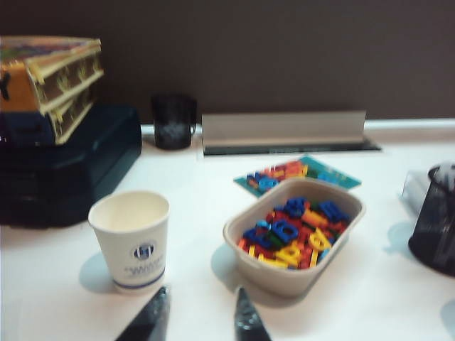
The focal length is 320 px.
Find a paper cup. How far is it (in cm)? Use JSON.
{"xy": [132, 241], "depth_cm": 28.8}
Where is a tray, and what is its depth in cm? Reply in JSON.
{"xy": [246, 238], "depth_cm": 36.8}
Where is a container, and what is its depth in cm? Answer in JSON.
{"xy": [435, 219], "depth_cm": 36.1}
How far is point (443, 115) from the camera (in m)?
0.792
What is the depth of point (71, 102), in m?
0.481
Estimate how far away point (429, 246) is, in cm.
37.3
